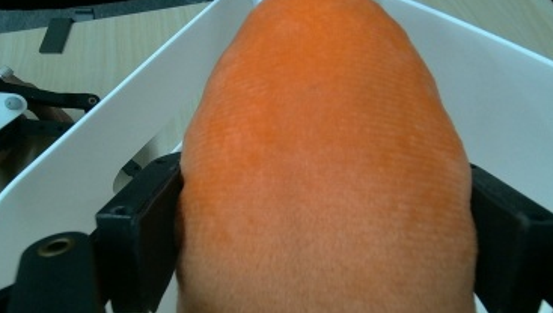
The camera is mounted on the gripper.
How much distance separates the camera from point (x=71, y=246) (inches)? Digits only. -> 2.5
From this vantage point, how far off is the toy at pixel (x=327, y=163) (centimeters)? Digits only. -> 6.6
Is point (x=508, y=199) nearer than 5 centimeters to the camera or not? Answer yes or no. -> No.
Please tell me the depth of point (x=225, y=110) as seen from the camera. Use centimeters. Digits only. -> 7.5
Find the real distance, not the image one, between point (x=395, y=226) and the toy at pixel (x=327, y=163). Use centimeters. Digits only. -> 1.8
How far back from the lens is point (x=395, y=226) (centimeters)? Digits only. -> 6.3
